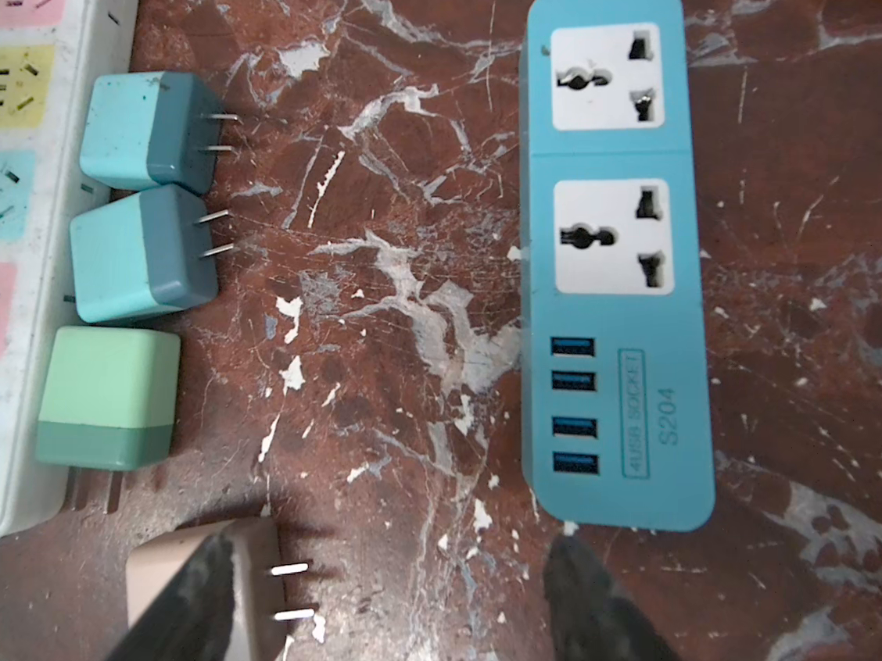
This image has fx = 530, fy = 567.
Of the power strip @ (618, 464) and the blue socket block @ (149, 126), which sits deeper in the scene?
blue socket block
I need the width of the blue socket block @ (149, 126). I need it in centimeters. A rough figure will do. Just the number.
5
